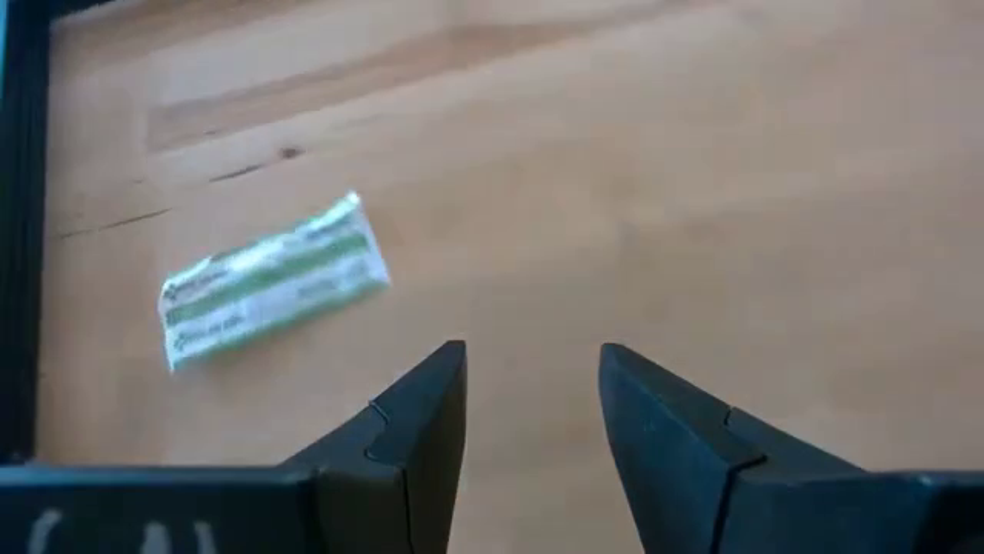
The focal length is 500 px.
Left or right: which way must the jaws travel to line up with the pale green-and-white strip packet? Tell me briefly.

Left, as far as I can tell.

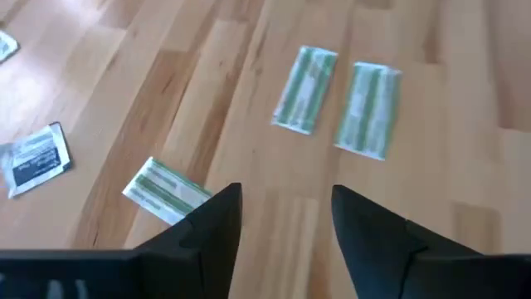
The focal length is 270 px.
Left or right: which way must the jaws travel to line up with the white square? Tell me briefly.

Left, as far as I can tell.

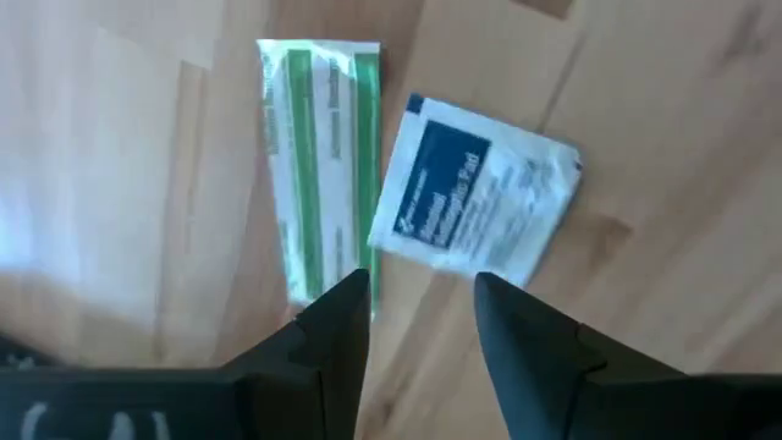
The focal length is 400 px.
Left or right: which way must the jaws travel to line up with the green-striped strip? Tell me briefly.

Left, as far as I can tell.

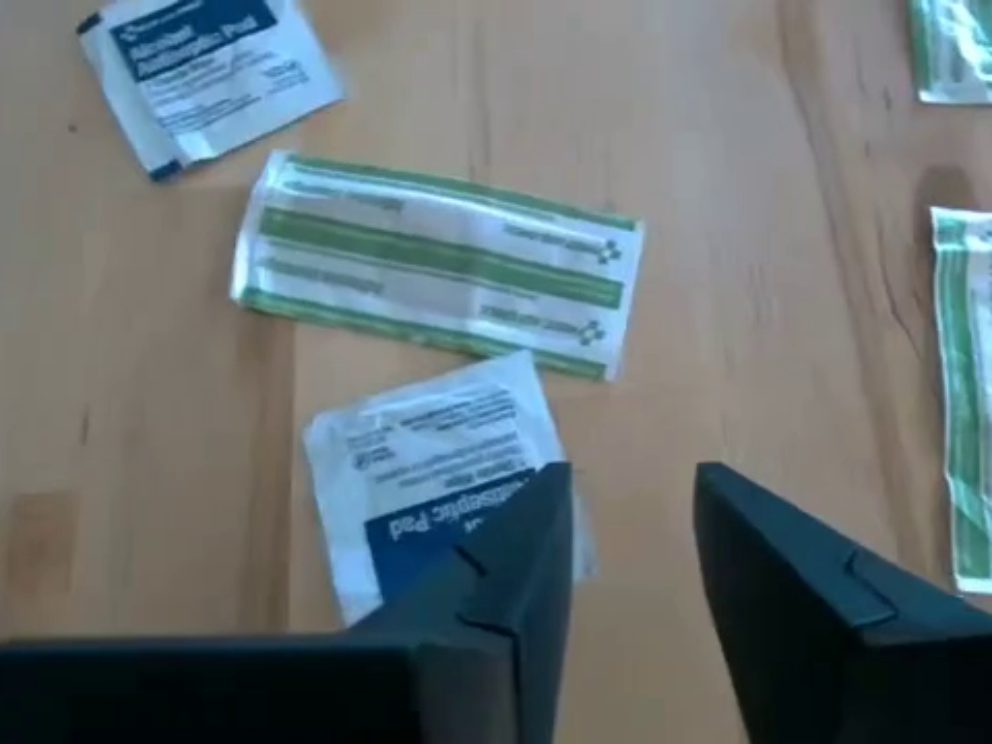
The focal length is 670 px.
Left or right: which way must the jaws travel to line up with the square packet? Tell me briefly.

Left, as far as I can tell.

